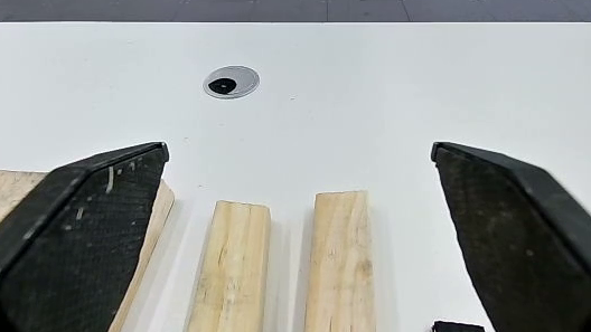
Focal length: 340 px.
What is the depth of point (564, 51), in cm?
37.7
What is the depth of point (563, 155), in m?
0.272
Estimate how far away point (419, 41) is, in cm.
40.6
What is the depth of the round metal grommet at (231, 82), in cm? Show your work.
Physical size ≈ 5.8 cm
Edge pixels: (204, 82), (259, 82)
Size in the image = 259 - 204 = 55 px
Distance = focal length * physical size / size in the image = 340 * 5.8 / 55 = 35.9 cm
